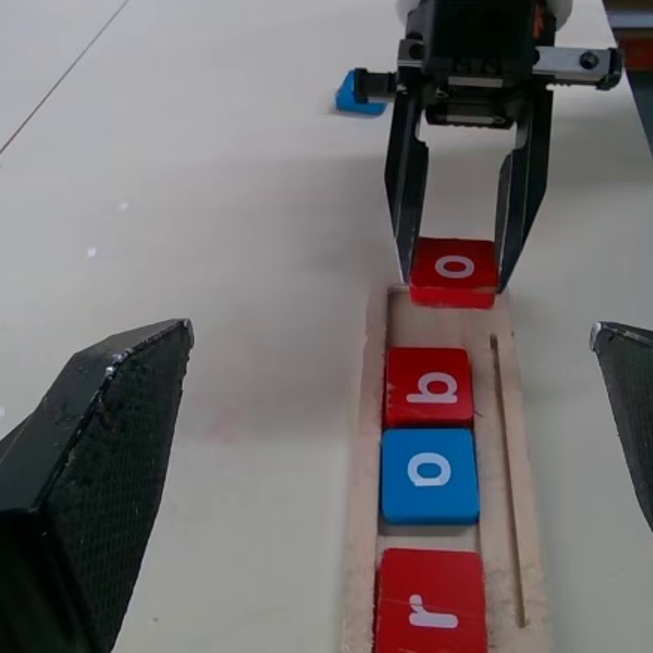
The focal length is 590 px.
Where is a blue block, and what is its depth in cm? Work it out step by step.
Pixel: (431, 481)
Opposite edges: (381, 476), (475, 476)
Size in pixels = 475 - 381 = 94 px
Real size: about 3.0 cm
Distance from the camera = focal length * real size / size in pixels = 590 * 3.0 / 94 = 18.8 cm
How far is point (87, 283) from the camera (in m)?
0.26
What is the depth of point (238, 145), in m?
0.32
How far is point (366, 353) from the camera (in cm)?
22.6
